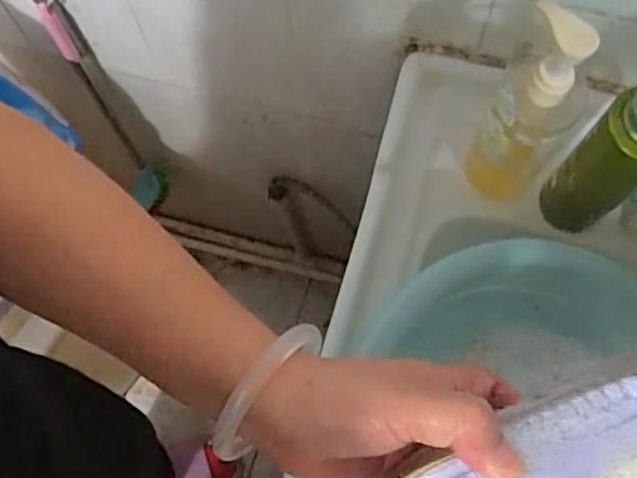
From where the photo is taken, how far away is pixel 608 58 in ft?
1.914

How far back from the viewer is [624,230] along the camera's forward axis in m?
0.591

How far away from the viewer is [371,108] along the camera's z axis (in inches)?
29.81

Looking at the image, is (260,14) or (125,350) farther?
(260,14)

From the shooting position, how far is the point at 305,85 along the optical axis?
0.769 m

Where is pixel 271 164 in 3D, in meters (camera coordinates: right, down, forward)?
(-0.075, -0.120, 1.002)

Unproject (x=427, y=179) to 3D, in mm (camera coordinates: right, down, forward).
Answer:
(106, -58, 606)

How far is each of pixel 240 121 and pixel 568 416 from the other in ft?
2.362

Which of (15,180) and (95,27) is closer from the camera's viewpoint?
(15,180)

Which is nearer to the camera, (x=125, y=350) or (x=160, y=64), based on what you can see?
(x=125, y=350)

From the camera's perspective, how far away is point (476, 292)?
54.0 centimetres

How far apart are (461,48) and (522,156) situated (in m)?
0.168

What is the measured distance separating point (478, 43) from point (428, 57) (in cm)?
5.0

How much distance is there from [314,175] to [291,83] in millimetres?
230

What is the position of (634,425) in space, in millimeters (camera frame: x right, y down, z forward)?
(134, 79, 268)

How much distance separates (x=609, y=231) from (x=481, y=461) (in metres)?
0.420

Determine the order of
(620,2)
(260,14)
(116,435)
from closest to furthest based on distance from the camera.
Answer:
(620,2)
(260,14)
(116,435)

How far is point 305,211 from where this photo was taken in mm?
1062

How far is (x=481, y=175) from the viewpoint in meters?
0.610

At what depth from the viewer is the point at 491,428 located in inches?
9.97

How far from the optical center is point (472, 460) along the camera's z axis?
0.826ft

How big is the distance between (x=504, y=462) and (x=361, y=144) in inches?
24.82

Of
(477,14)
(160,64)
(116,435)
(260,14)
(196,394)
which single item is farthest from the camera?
(160,64)
